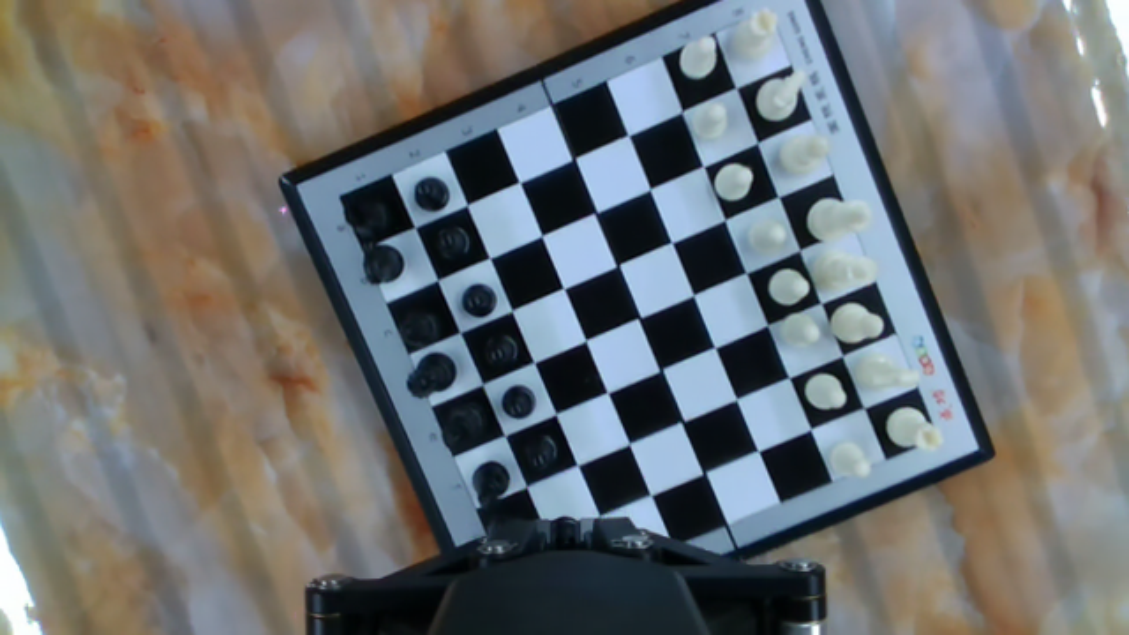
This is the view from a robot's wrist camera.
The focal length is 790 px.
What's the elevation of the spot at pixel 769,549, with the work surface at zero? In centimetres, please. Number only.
1.5
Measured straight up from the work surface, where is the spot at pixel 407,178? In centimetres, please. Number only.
1.8
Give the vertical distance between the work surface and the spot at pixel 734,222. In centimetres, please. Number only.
1.6
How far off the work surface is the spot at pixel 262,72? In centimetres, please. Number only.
0.0
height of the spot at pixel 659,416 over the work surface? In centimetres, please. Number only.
1.5
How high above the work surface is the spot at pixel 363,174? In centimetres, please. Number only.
1.7
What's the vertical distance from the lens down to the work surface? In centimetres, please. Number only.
32.8
